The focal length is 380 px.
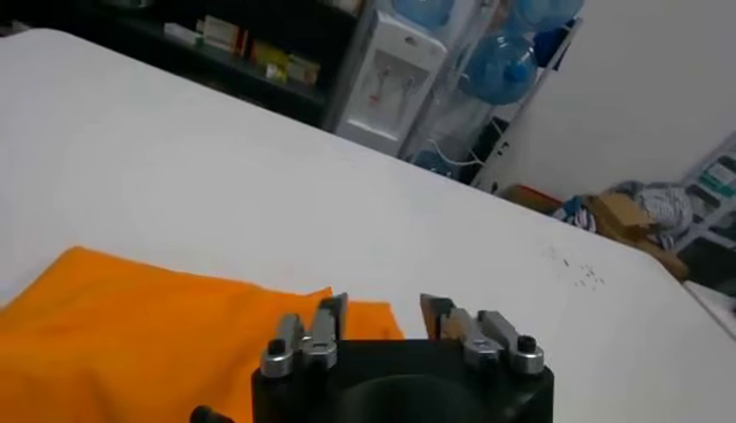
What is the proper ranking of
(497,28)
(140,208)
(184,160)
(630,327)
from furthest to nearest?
(497,28), (630,327), (184,160), (140,208)

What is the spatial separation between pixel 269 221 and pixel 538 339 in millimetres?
338

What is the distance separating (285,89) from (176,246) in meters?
1.40

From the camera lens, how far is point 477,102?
1.98 meters

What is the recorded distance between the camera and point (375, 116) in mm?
1642

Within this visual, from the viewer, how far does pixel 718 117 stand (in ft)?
6.71

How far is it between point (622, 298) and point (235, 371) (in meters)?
0.62

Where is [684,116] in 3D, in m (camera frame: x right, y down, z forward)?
(1.711, -0.537, 2.040)

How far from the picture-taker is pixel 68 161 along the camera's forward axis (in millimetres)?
358

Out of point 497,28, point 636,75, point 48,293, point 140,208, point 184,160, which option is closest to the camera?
point 48,293

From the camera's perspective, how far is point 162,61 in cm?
175.5

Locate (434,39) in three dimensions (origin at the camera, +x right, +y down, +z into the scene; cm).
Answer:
(24.7, -69.1, 148.4)

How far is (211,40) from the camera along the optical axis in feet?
5.36

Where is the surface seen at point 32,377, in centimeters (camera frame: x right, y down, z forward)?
(-18.1, 8.7, 20.0)

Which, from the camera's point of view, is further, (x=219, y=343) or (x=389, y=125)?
(x=389, y=125)

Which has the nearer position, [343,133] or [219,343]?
[219,343]

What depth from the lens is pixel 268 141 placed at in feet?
1.76

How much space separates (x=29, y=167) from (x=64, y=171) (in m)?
0.03

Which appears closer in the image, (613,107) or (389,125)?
(389,125)

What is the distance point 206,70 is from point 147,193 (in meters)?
1.62

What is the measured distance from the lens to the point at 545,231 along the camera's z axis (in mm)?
694

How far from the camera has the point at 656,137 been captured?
210.8 cm

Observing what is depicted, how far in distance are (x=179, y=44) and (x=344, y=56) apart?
2.279 feet
